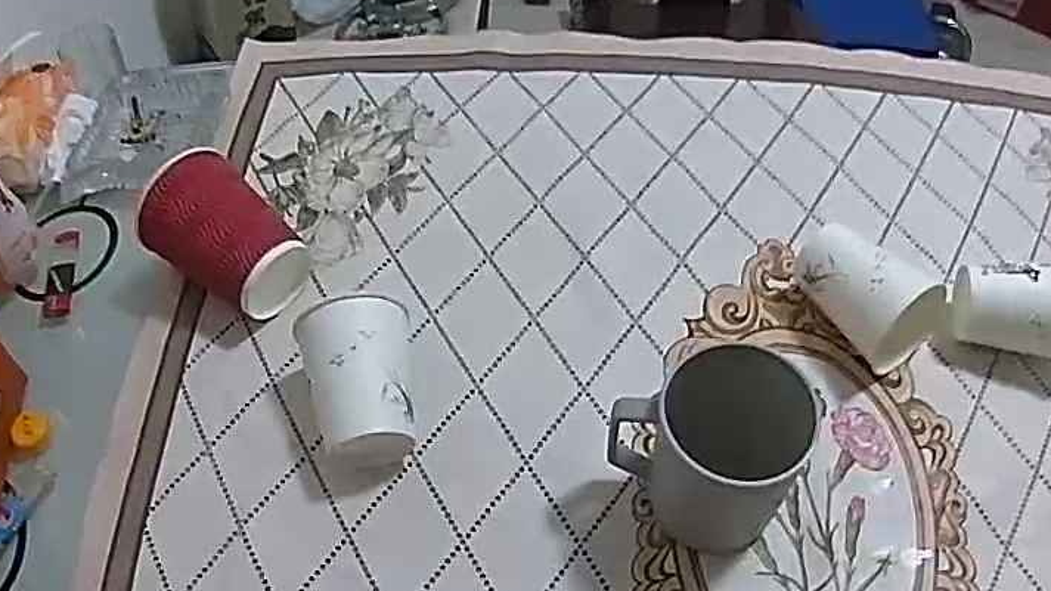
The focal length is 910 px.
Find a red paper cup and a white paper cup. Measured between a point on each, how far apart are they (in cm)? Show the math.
Red paper cup: at (207, 222), depth: about 57.4 cm
White paper cup: at (355, 342), depth: about 52.3 cm
Gap in the image plane: about 13.6 cm
Depth gap = 57.4 - 52.3 = 5.1 cm
Total distance = sqrt(gap in the image plane^2 + depth gap^2) = sqrt(13.6^2 + 5.1^2) = 14.5 cm
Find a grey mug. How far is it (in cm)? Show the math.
Position in the image: (732, 415)
Opposite edges: (670, 373), (778, 508)
Size in the image = sqrt((778 - 670)^2 + (508 - 373)^2) = 173 px
Real size: about 8.9 cm
Depth = focal length * real size / size in the image = 910 * 8.9 / 173 = 46.8 cm
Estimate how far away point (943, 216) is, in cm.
63.0
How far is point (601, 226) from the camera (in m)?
0.64
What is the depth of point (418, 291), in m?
0.62
